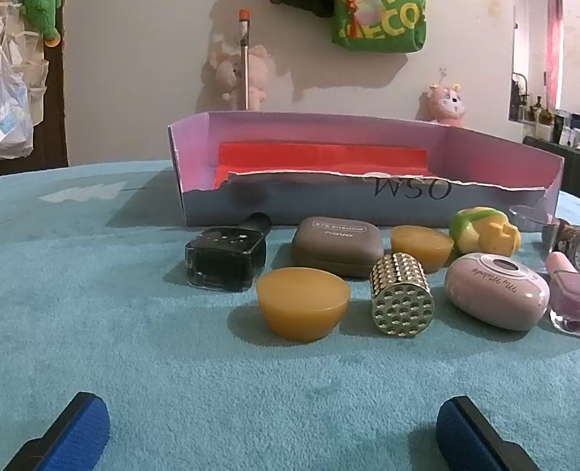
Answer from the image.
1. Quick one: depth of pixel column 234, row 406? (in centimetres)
11.3 centimetres
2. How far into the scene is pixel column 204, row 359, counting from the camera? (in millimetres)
134 millimetres
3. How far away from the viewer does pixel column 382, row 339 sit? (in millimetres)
150 millimetres
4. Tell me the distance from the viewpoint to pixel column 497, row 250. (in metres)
0.205 metres
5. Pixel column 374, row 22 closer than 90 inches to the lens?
yes
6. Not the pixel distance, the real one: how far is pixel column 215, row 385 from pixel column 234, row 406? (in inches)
0.5 inches
